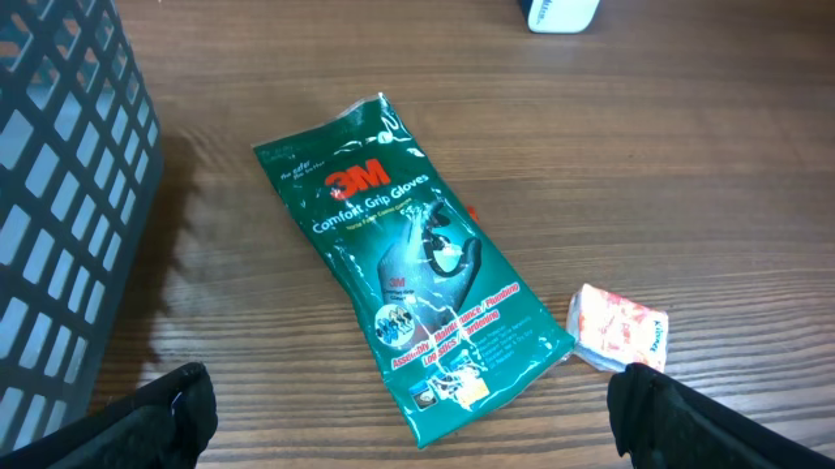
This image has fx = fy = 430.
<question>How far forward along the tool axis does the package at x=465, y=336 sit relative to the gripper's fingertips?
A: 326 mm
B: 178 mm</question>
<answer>B</answer>
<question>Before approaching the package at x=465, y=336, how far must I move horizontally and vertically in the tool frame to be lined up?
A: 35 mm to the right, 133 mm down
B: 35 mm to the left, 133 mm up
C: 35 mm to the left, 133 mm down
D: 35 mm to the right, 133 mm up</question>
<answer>A</answer>
